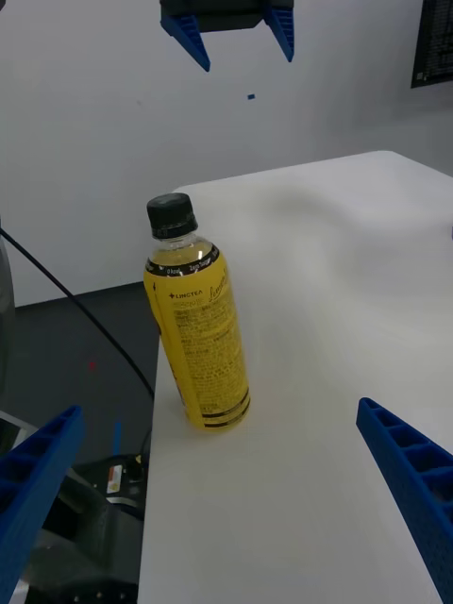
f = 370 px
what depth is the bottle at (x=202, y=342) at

0.27 metres

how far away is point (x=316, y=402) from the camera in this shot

0.34 metres

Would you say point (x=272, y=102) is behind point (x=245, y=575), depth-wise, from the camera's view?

Yes

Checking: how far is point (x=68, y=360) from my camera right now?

1.65 metres

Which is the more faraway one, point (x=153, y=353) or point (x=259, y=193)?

Point (x=153, y=353)

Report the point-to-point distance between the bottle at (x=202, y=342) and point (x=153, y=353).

1.38 metres

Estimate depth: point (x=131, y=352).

1.63 metres

